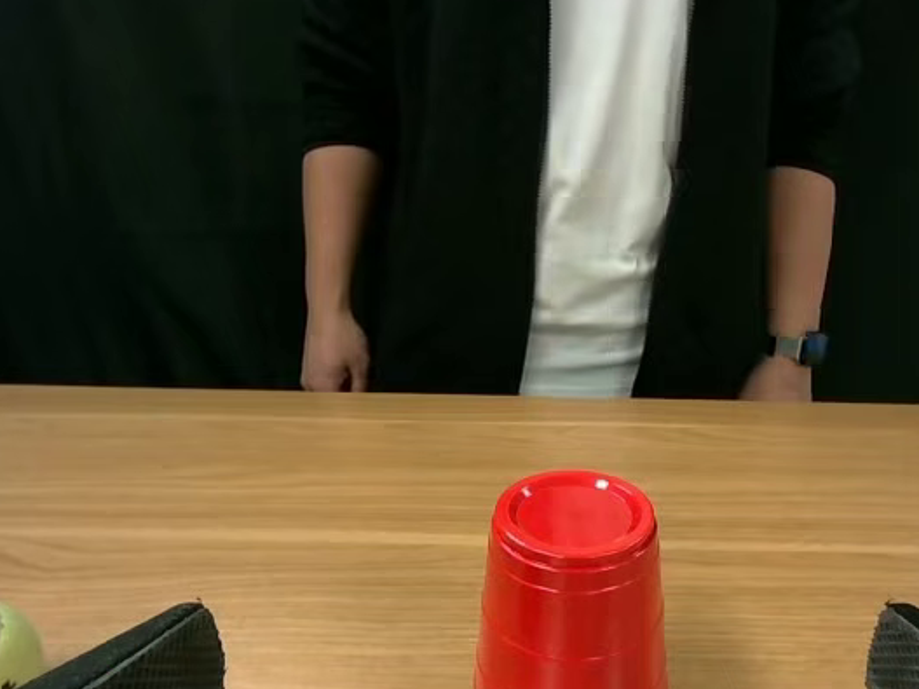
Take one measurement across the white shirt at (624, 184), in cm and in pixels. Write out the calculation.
Real size ≈ 11.5 cm
Edge pixels: (543, 179), (670, 188)
Size in pixels = √((670 − 543)² + (188 − 179)²) = 127 px
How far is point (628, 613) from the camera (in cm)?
24.6
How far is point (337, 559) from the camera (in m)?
0.417
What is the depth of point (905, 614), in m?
0.086
